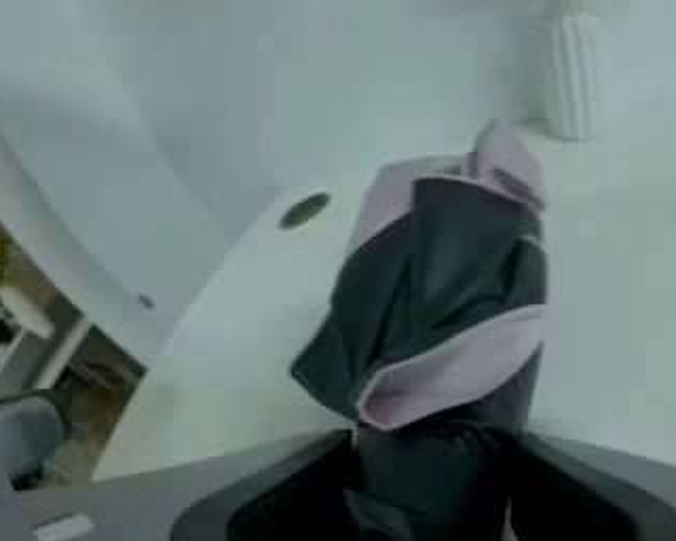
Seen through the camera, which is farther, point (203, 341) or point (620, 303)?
point (203, 341)

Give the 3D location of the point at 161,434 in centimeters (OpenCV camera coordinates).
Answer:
(-13.6, 11.7, 22.0)

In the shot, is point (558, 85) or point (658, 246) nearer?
point (658, 246)

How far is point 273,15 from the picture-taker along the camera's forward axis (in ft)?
1.006

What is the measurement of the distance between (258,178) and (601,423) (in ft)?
1.588

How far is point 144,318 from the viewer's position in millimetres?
489

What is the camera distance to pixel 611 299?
113 millimetres

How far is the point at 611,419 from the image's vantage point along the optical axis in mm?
82

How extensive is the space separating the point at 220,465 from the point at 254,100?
412 millimetres

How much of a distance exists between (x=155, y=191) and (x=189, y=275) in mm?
142

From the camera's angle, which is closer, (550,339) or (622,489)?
(622,489)

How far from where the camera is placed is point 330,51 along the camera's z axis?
1.030 feet

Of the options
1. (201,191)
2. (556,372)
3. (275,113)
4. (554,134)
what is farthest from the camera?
(201,191)

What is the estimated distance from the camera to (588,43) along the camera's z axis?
163mm

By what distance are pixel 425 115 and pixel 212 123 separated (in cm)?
29.6

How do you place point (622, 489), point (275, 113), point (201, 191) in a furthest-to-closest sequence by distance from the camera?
point (201, 191), point (275, 113), point (622, 489)

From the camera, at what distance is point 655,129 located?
0.569 ft

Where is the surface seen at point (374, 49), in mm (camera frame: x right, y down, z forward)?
(27, -228, 296)

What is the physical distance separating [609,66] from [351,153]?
0.293 m

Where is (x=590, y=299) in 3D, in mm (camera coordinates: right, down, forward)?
(118, 13, 120)

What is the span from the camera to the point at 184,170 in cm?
51.6

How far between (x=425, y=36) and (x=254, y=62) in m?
0.202

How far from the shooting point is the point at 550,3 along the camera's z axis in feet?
0.561
